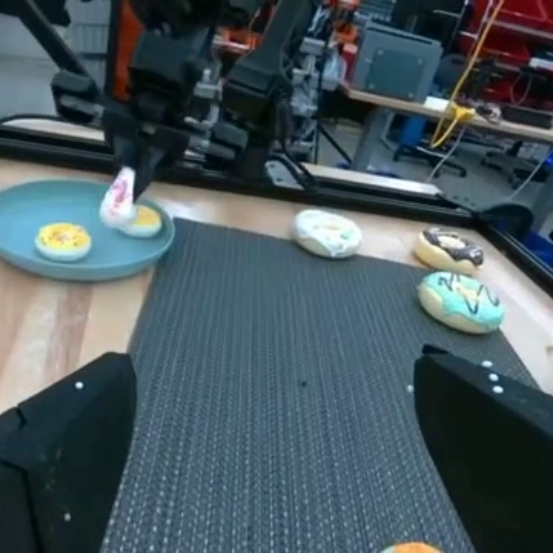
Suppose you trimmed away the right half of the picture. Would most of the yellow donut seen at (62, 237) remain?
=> yes
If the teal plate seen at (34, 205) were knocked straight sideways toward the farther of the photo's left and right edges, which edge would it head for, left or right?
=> right
